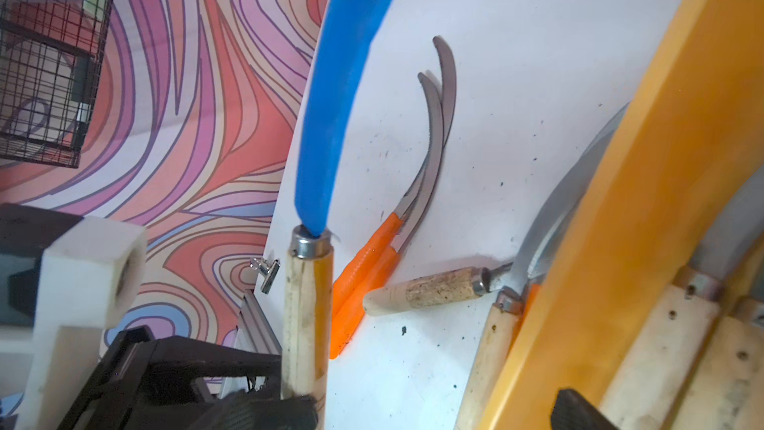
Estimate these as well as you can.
> If someone accidentally deleted half the image and the metal ferrule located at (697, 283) vanished, which half went, left or right?
right
> To set a sponge in the opposite half of the image from the metal ferrule, should the robot put it in the left or right half?
left
